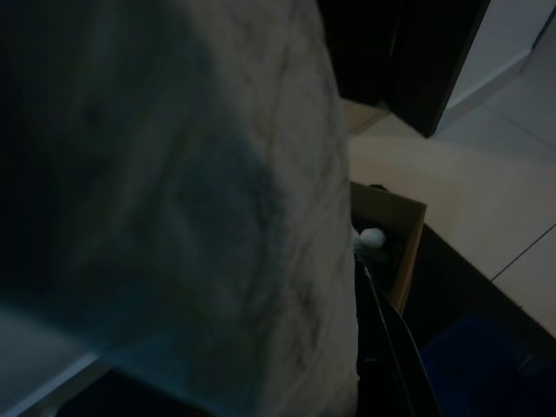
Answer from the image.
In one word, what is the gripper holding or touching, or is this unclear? Unclear
How far off is the spot at (x=481, y=83) from whoever took this picture? [meters] 0.906 meters.
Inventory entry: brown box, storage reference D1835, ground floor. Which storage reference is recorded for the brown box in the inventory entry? The recorded storage reference is D1835.
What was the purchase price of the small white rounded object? The price of the white rounded object cannot be determined from the photo.
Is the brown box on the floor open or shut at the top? The brown box is open at the top.
depth of the box at (x=409, y=252)
[meters] 0.658 meters.
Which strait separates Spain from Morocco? The Strait of Gibraltar
